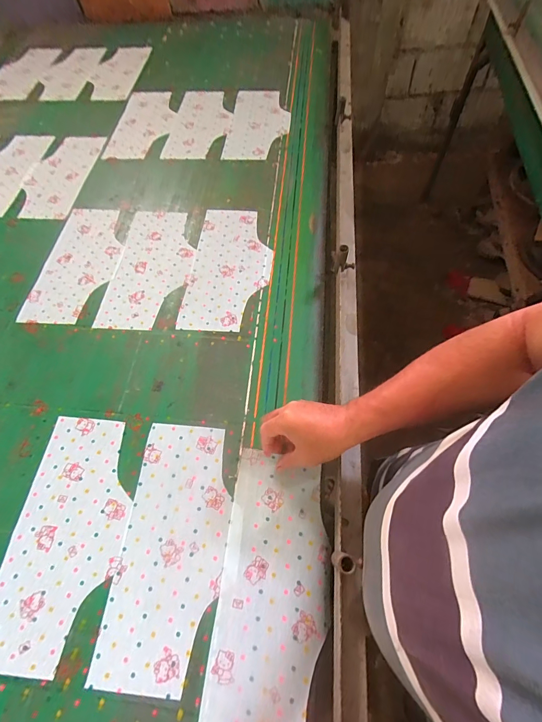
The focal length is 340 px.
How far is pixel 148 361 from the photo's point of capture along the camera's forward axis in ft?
2.054

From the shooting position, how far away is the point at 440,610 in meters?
0.273

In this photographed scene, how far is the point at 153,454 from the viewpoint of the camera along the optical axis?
1.791 feet

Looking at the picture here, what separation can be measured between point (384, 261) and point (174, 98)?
127.8cm

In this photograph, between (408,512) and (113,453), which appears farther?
(113,453)

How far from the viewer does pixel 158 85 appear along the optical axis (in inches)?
45.91

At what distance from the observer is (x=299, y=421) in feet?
1.511

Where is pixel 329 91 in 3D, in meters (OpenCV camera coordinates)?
(0.173, -0.803, 1.024)

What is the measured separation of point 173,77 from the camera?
1.149 metres

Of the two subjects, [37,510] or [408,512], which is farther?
[37,510]

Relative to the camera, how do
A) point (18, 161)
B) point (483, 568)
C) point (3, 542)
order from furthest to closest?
1. point (18, 161)
2. point (3, 542)
3. point (483, 568)

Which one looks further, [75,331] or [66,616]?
[75,331]

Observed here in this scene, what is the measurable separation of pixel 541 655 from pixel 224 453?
41.0 centimetres

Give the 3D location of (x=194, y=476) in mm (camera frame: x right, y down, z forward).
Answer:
(-117, 176, 527)

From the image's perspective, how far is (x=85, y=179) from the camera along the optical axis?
0.891 meters

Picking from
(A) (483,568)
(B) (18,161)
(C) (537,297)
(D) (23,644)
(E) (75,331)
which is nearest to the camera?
(A) (483,568)

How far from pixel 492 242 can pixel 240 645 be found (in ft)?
6.993

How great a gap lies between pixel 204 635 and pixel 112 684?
11.8cm

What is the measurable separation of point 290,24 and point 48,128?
3.050ft

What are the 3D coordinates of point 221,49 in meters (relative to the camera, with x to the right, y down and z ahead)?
(-0.172, -1.072, 1.187)

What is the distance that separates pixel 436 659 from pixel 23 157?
1349 millimetres

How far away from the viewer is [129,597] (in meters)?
0.460

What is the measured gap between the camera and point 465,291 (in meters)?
1.769
